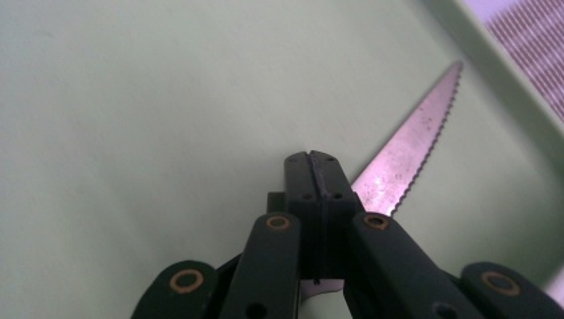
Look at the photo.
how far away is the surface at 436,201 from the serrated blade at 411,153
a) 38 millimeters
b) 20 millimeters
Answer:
b)
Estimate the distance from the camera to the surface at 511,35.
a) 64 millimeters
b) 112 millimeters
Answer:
b)
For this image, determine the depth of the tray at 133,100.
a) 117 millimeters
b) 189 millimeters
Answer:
a)
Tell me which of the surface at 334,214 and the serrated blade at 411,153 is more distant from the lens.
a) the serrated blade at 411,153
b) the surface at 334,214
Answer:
a)
